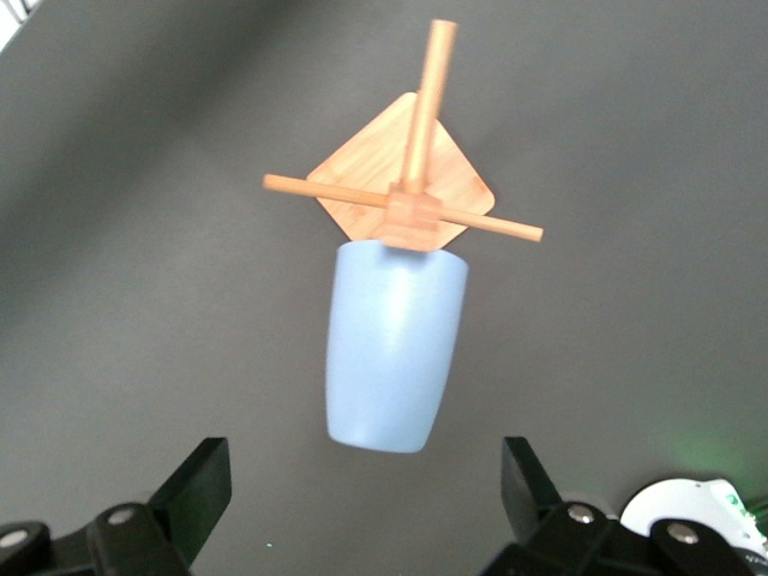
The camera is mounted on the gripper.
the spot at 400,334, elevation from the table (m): 0.341
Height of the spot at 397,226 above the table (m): 0.353
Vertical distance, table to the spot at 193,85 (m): 0.000
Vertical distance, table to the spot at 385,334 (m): 0.341
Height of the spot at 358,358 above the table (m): 0.340
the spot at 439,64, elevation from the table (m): 0.347
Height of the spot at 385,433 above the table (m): 0.349
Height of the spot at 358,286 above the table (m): 0.328
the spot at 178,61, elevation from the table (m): 0.000
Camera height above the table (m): 0.566
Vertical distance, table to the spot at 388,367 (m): 0.344
